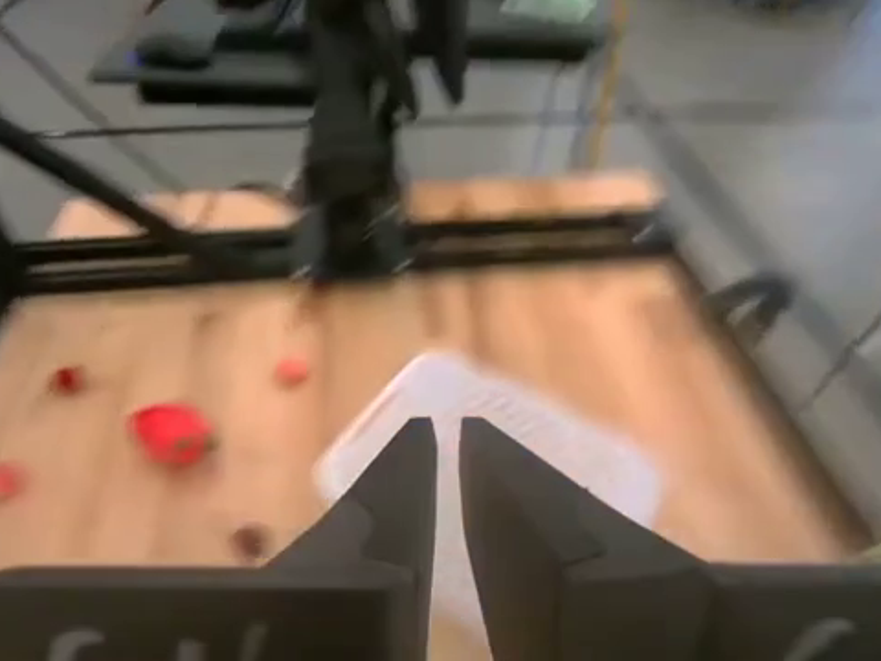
Estimate the red fruit located at <171, 430>'s real width, not how big it looks in the image. In inches, please. Digits only.
2.3

the depth at the red fruit located at <171, 430>? In inches, please. Digits only.
18.3

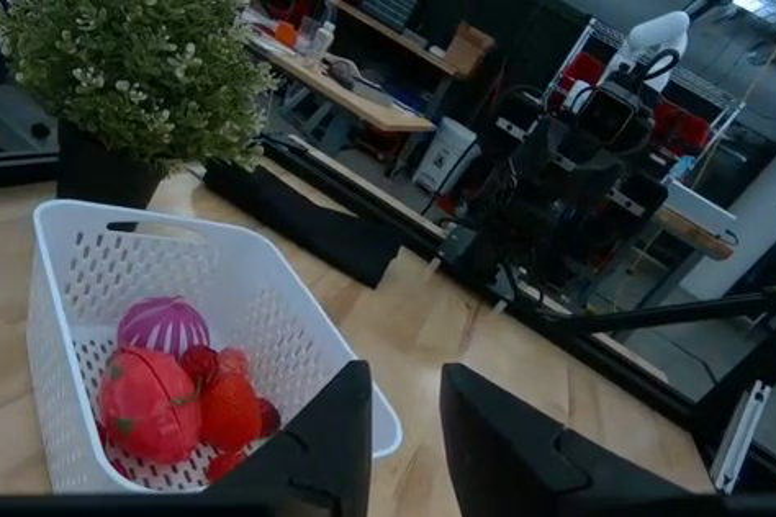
Estimate the produce located at <148, 395>'s real width, not how big it looks in the image. In inches, please. Digits only.
1.9

the depth at the basket located at <210, 262>? In inches, please. Digits only.
14.1

